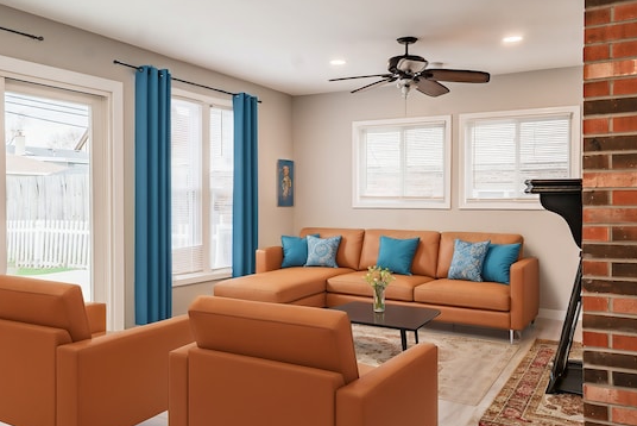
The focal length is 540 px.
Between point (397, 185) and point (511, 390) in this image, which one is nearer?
point (511, 390)

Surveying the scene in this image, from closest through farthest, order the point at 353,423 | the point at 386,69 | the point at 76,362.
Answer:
the point at 353,423, the point at 76,362, the point at 386,69

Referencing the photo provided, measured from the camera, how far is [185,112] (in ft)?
18.8

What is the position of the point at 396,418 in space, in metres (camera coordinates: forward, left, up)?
(2.09, -0.30, -0.79)

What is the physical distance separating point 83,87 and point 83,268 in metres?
1.55

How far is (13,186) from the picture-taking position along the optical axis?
4142 mm

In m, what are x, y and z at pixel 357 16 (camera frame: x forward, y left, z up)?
(4.11, -0.29, 1.50)

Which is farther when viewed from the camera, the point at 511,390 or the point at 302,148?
the point at 302,148

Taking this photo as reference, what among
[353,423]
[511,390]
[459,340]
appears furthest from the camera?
[459,340]

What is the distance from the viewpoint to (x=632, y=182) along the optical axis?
161cm

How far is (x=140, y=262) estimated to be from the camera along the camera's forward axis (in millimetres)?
4977

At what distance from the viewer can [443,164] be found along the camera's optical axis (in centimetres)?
627

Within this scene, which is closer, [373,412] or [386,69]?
[373,412]

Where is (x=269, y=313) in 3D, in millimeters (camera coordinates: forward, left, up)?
(2003, 182, -372)

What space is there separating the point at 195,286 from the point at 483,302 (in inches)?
116

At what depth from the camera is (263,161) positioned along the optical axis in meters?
6.76

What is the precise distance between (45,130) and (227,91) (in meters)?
2.25

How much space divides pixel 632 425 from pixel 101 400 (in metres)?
2.11

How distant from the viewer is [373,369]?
7.13ft

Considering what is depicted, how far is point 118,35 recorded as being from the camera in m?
4.64

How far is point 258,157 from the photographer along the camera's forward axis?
262 inches

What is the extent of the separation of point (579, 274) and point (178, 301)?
12.8 ft

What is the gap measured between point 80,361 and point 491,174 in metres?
4.85
